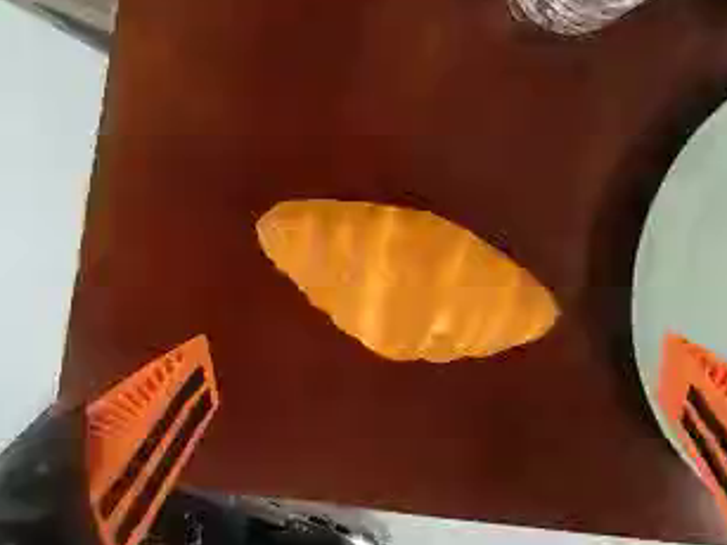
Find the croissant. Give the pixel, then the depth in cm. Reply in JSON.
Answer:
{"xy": [406, 285], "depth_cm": 23.8}

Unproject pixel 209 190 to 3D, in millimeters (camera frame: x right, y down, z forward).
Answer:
(-71, -39, 274)

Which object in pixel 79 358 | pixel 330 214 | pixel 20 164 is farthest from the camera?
pixel 20 164

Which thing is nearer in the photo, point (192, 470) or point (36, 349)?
point (192, 470)

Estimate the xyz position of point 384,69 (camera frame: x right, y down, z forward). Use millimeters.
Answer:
(11, -97, 265)

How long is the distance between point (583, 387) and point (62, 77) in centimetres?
95.1

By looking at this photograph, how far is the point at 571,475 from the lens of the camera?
30.0 centimetres

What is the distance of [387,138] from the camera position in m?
0.271

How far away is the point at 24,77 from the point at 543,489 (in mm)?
991

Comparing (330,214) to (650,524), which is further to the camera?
(650,524)

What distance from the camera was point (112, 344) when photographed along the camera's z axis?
28.6cm

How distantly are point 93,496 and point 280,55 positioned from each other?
0.200 m

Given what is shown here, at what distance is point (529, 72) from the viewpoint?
266mm

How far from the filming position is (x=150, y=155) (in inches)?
10.65

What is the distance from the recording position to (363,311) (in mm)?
246

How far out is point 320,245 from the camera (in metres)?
0.247

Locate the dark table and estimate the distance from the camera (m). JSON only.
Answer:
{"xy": [436, 458], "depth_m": 0.298}

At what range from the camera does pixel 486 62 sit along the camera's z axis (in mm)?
265

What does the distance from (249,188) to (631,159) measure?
0.191 meters
